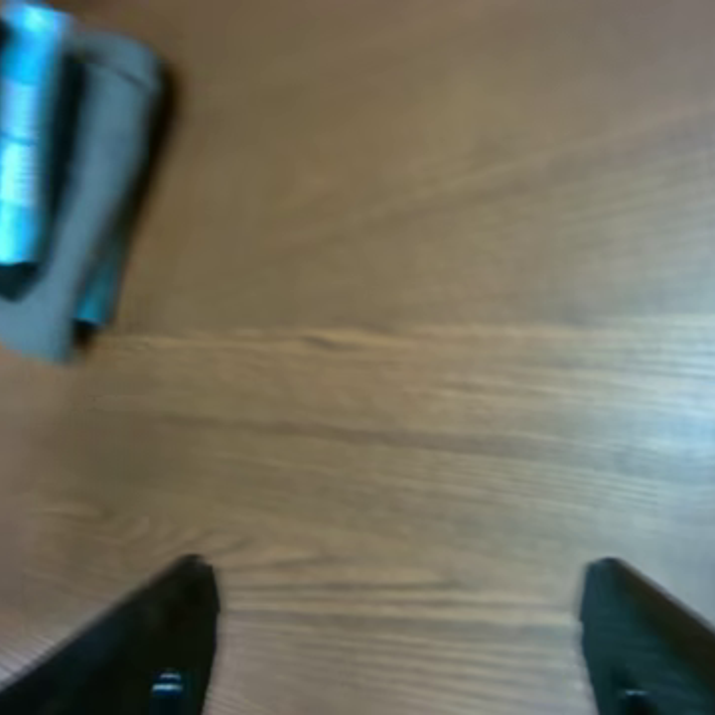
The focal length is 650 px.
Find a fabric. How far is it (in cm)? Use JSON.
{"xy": [30, 324], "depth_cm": 59.4}
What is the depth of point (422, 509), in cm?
42.8
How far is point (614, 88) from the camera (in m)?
0.392
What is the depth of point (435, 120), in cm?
45.7
